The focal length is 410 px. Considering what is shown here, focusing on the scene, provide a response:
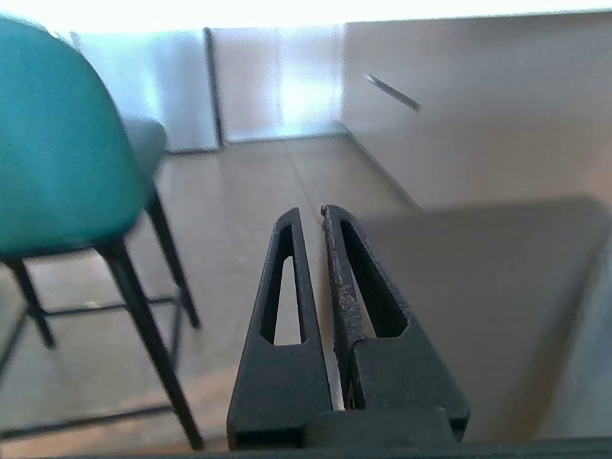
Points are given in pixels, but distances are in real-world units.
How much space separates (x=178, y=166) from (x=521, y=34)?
5.561ft

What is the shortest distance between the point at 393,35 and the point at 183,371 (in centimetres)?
141.1

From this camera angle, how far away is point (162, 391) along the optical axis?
3.257 ft

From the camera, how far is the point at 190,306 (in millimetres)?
1109

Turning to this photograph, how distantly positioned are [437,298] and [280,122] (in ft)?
6.96

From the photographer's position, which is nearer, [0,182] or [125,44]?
[0,182]

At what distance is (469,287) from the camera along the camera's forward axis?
0.45m

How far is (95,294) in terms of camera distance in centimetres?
130.1

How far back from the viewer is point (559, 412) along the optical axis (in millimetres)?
324

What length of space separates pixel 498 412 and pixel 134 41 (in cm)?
219.7

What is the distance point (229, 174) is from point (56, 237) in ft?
5.13

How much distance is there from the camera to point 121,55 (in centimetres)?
199.4

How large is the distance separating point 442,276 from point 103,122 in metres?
0.44

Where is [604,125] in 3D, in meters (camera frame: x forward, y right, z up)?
(0.786, 0.552, 0.193)

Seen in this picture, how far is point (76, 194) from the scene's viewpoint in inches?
20.30

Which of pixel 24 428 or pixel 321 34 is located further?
pixel 321 34

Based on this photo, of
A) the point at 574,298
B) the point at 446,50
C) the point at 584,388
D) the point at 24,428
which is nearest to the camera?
the point at 584,388

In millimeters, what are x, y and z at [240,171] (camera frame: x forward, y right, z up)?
(2107, -336, 296)

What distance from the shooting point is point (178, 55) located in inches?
80.69

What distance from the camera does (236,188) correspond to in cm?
195.0

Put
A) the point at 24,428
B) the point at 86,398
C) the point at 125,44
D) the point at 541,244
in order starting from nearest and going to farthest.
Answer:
the point at 541,244 < the point at 24,428 < the point at 86,398 < the point at 125,44

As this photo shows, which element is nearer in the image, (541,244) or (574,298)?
(574,298)

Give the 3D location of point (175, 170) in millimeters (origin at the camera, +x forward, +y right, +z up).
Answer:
(2130, -682, 308)
